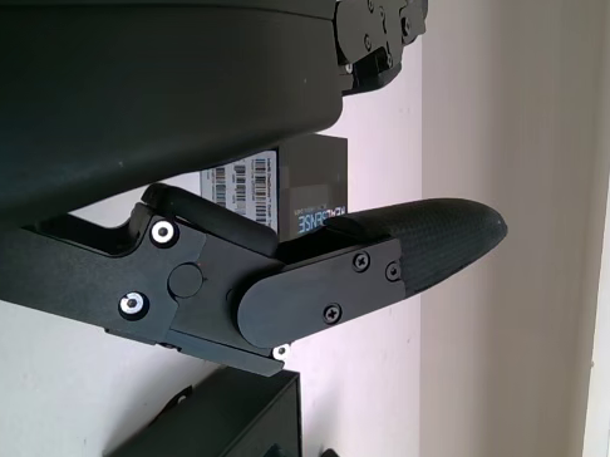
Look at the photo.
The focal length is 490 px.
hey which is further back, the surface at 472,34 or the surface at 257,455
Answer: The surface at 472,34.
distance from camera to the surface at 508,342, in millimeters?
Answer: About 341 millimeters.
depth from camera for the surface at 380,384
(in millimeters)
Answer: About 297 millimeters.
Quick one: depth of the surface at 539,437, in millimeters?
Answer: About 345 millimeters.
In this picture, how far from the camera is the surface at 328,198, in millimeters?
Answer: About 152 millimeters.
How far off is the surface at 195,365 from whoever took this picture, in millimeters?
Answer: About 143 millimeters.
